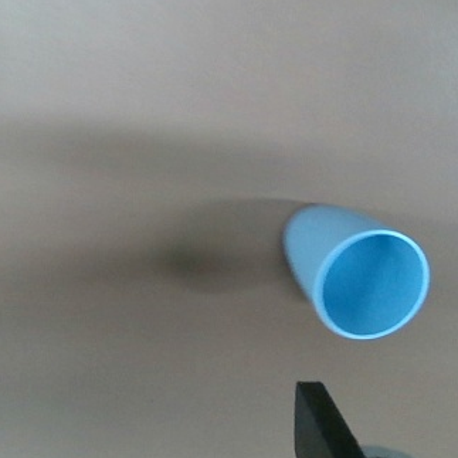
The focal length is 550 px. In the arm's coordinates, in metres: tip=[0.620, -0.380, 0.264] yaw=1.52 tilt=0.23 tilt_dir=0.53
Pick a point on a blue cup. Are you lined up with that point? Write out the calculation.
Blue cup: pixel (360, 271)
Spot straight below the gripper: (110, 170)
Gap right in the image ≈ 0.191 m
Gap up in the image ≈ -0.080 m
Image right, in the arm's axes = (cos(yaw), sin(yaw)) = (cos(1.52), sin(1.52)) = (0.051, 0.999)
Image up, in the arm's axes = (-sin(yaw), cos(yaw)) = (-0.999, 0.051)
Move = gap right × image right + gap up × image up = 0.191 × (0.051, 0.999) + (-0.080) × (-0.999, 0.051) = (0.090, 0.187) m
New position = tip + move = (0.620, -0.380) + (0.090, 0.187) = (0.710, -0.193) m
Length of the move = √(0.090² + 0.187²) = 0.208 m
Lined up (within 0.02 m)? 0.208 ≥ 0.02, so no
